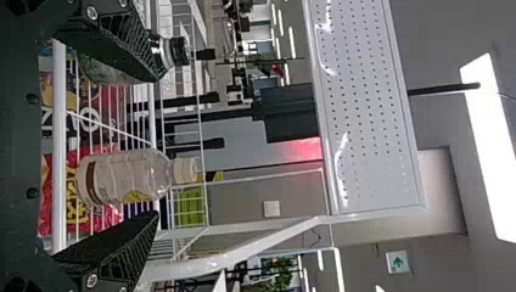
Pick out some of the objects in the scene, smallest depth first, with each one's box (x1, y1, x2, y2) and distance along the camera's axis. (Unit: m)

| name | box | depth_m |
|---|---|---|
| clear plastic bottle | [75, 148, 197, 206] | 0.293 |
| red snack bag | [38, 144, 122, 236] | 0.491 |
| white perforated metal panel | [304, 0, 425, 218] | 0.533 |
| yellow-green object | [174, 186, 207, 228] | 1.841 |
| green exit sign | [386, 251, 410, 274] | 2.914 |

